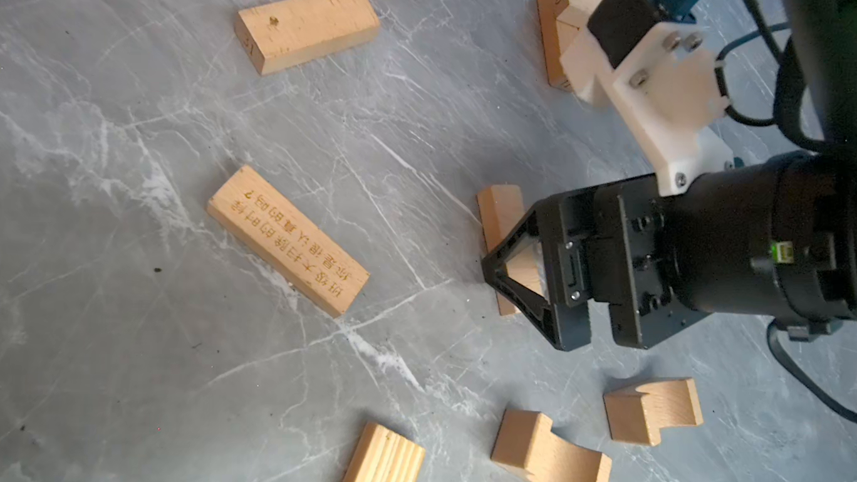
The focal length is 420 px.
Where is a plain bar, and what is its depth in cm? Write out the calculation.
Location: (307, 29)
Opposite edges: (242, 45), (375, 12)
Size in the image = √((375 − 242)² + (45 − 12)²) = 137 px
Actual size ≈ 7.7 cm
Depth = focal length × actual size ÷ size in the image = 420 × 7.7 ÷ 137 = 23.6 cm
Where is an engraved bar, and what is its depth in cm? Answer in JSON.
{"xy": [289, 239], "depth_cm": 19.5}
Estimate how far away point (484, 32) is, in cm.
30.3
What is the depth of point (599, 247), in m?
0.181
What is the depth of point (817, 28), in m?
0.103
